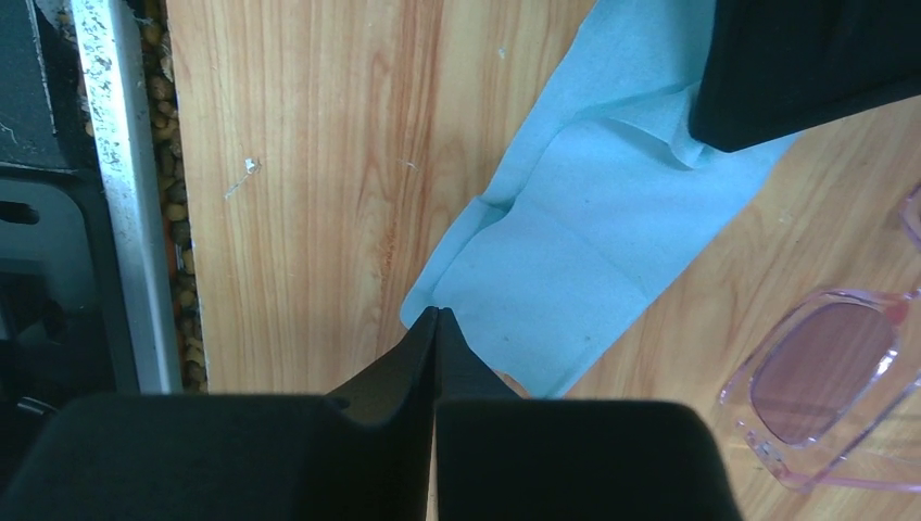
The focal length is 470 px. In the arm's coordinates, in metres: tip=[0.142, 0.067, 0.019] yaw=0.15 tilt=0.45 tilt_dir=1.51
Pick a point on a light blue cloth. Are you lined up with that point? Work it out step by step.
Light blue cloth: pixel (612, 195)
Where the gripper would land: (436, 304)
Offset right in the picture ≈ 0.053 m
Offset up in the picture ≈ 0.040 m
Picture right, in the arm's axes = (cos(yaw), sin(yaw)) = (cos(0.15), sin(0.15)) = (0.989, 0.149)
Picture up, in the arm's axes = (-sin(yaw), cos(yaw)) = (-0.149, 0.989)
Move = offset right × picture right + offset up × picture up = 0.053 × (0.989, 0.149) + 0.040 × (-0.149, 0.989) = (0.046, 0.047) m
New position = tip + move = (0.142, 0.067) + (0.046, 0.047) = (0.188, 0.114) m
Distance to move = √(0.046² + 0.047²) = 0.066 m
Lined up (within 0.02 m)? 0.066 ≥ 0.02, so no
